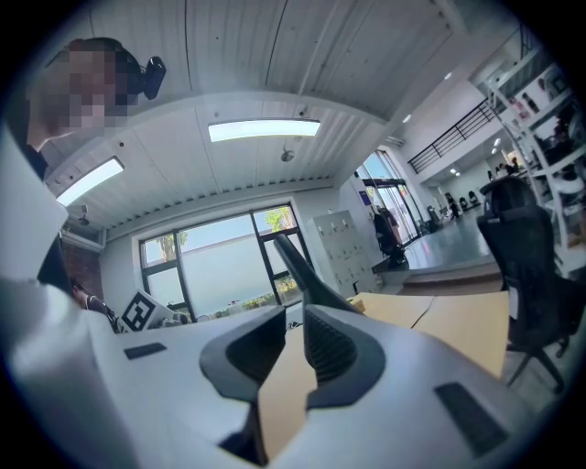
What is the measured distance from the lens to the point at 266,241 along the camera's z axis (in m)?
2.836

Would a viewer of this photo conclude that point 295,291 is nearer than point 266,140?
No

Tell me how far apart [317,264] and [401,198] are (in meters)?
4.124

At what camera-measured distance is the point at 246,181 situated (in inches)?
93.78

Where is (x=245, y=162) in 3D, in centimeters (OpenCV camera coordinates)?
(-75.6, -118.8, 192.5)

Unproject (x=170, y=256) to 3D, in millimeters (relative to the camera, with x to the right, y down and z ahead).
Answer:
(-2477, 366, 2207)

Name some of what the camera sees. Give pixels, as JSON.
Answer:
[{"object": "lamp", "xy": [298, 266]}]

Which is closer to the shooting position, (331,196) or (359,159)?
(359,159)

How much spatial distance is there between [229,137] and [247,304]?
260.5 cm

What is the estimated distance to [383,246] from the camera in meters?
2.696

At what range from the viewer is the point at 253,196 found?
258.3 centimetres

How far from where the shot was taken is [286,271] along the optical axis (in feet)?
9.106

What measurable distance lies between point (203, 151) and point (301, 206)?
2.058 metres

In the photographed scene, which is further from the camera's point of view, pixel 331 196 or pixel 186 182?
pixel 331 196

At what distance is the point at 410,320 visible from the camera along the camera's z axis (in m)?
0.461

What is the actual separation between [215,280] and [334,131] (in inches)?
131.17

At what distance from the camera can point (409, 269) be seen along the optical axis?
6.845 ft

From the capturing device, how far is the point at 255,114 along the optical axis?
4.016ft
